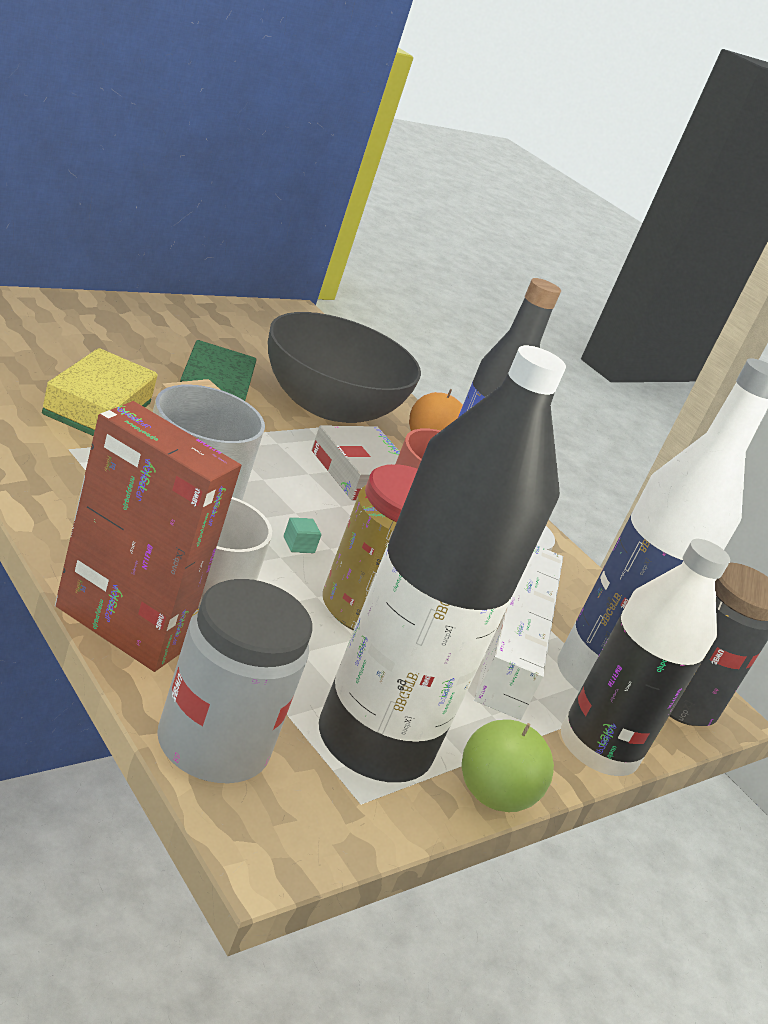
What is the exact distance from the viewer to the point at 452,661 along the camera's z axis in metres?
0.748

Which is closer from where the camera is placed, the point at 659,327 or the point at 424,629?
the point at 424,629

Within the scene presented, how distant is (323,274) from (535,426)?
85.8 centimetres

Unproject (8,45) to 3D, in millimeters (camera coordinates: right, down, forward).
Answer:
(-357, -443, 1103)

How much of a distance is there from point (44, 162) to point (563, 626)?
70.4cm

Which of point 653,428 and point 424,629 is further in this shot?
point 653,428

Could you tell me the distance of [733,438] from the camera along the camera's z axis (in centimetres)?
85.9

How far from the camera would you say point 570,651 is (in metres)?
0.970

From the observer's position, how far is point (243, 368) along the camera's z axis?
1210mm

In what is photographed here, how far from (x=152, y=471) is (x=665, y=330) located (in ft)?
11.324

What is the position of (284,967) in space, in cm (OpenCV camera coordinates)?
(-13.8, 63.1, 160.7)

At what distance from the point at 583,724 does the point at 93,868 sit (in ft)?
3.298

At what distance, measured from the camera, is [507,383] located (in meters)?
0.687

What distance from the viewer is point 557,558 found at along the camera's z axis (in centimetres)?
104.3

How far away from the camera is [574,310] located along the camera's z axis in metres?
4.519

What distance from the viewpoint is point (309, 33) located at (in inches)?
50.13

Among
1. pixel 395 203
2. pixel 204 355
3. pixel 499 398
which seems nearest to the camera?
pixel 499 398

